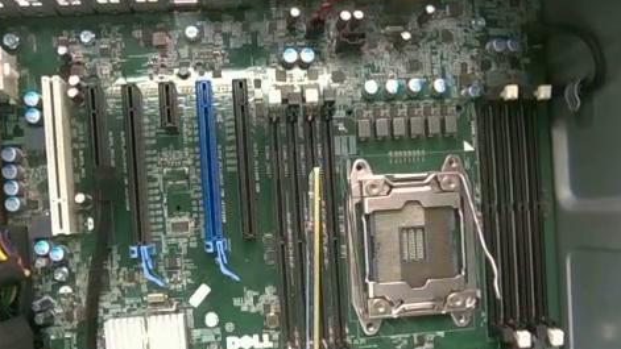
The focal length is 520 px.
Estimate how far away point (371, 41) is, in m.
0.306
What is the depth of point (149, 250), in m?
0.289
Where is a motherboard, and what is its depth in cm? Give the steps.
Pixel: (286, 148)
Endpoints: (32, 241), (552, 206)
Apparent span = √((552 - 32)² + (241 - 206)²) = 521 px
Real span ≈ 30.6 cm
Distance from the camera = focal length × real span / apparent span = 520 × 30.6 / 521 = 30.5 cm
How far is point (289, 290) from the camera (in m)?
0.301
